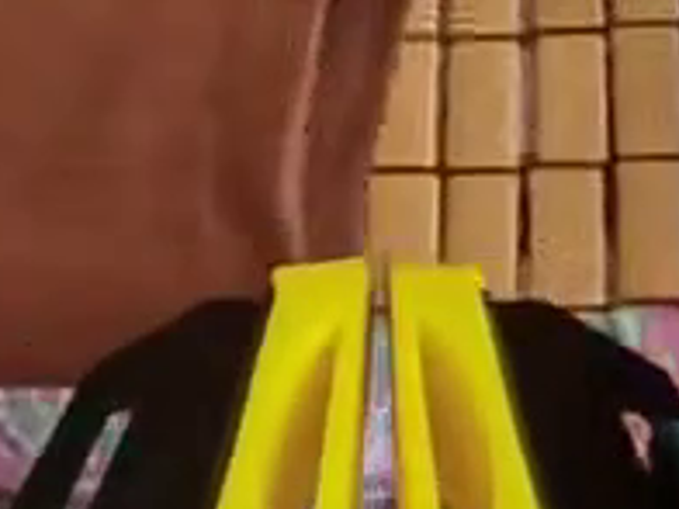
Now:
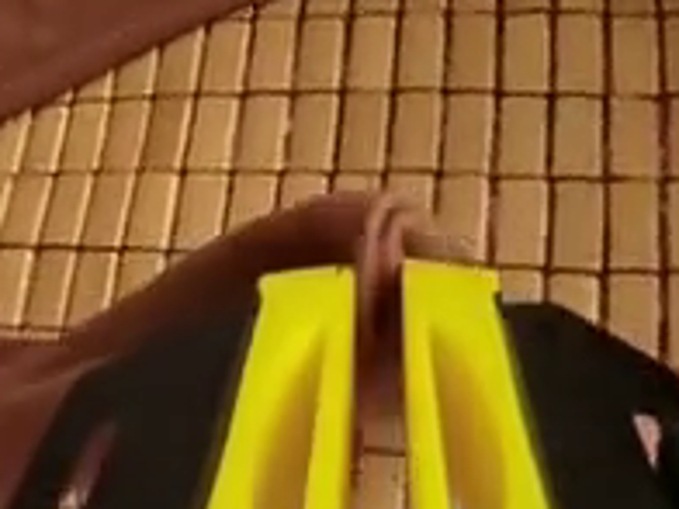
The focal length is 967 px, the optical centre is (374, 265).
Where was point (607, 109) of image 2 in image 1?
out of view
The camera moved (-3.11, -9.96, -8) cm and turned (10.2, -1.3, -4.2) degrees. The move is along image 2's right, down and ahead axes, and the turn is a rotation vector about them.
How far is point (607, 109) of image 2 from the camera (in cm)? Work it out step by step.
In image 1: out of view, so can't triangulate
Depth ≈ 43.1 cm
